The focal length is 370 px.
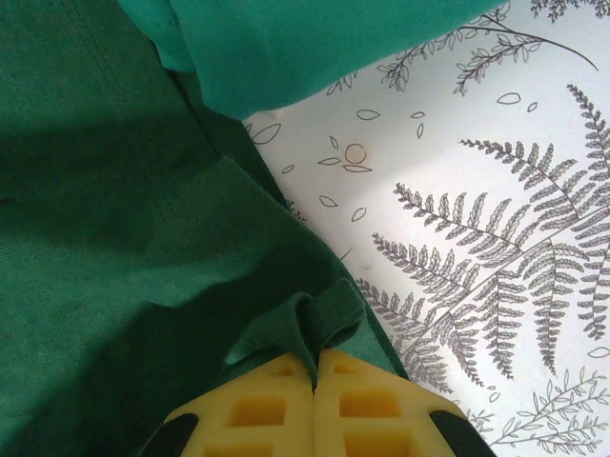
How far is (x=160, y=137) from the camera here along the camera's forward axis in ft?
0.42

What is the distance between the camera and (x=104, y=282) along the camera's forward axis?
136 mm

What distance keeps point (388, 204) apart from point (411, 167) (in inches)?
0.61

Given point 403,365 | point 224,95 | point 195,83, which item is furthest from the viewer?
point 403,365

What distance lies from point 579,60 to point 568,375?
12.3cm

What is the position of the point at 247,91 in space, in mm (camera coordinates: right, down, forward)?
(-14, -31, 85)

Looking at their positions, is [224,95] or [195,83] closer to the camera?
[224,95]

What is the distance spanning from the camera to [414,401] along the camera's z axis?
6.6cm

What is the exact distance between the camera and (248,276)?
0.14 m

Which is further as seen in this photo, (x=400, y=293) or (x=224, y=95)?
(x=400, y=293)

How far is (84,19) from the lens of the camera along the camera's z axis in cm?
12.2

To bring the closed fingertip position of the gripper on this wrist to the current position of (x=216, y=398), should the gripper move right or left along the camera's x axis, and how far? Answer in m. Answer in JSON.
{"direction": "left", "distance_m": 0.018}

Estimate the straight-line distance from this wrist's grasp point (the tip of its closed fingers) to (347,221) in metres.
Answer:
0.06

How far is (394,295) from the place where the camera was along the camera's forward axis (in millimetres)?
142

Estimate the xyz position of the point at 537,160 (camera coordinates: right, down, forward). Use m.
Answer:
(0.085, -0.025, 0.136)

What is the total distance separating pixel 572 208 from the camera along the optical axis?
140 millimetres

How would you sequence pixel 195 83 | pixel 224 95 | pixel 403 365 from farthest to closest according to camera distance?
pixel 403 365 > pixel 195 83 > pixel 224 95

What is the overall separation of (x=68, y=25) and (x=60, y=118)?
0.03 metres

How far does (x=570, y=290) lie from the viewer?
0.477 feet

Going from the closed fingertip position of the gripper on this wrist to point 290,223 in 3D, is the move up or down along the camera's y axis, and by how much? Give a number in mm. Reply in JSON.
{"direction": "up", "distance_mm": 37}

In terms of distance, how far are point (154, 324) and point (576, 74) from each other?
0.592ft

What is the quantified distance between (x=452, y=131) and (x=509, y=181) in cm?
2.9

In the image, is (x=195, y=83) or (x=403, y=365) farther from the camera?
(x=403, y=365)

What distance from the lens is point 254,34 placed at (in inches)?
2.94

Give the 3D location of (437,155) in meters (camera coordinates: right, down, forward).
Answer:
(0.047, -0.026, 0.134)

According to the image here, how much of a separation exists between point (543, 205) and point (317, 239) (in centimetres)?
8.7

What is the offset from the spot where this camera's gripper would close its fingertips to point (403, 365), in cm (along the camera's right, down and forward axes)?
(3.7, 1.9, 5.3)
